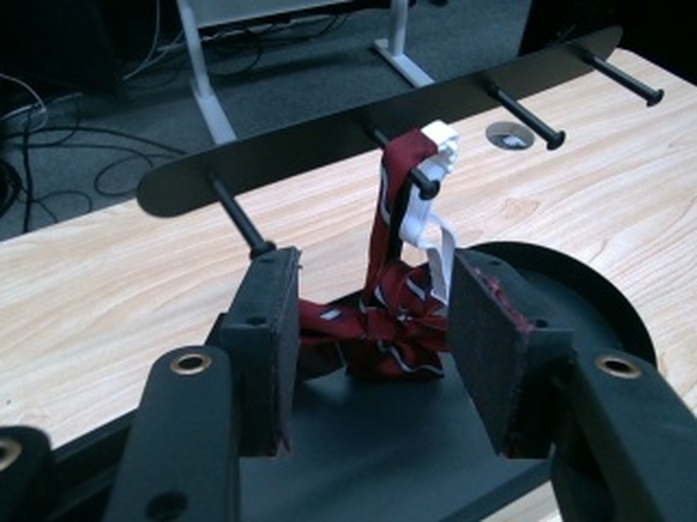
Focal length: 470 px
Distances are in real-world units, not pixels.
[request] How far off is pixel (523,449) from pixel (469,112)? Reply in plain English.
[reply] Pixel (469,112) and pixel (523,449) are 6.7 inches apart.
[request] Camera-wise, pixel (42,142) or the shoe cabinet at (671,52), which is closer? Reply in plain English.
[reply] I can't spot any shoe cabinet.
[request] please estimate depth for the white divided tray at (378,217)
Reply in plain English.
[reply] I don't see the white divided tray anywhere in the frame.
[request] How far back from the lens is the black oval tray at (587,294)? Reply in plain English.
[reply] Measured from the camera, the black oval tray at (587,294) is 14.0 inches away.
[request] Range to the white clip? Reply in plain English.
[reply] The range from the camera to the white clip is 7.1 inches.
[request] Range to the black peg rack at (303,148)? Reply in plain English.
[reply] The estimated depth of the black peg rack at (303,148) from the camera is 7.0 inches.
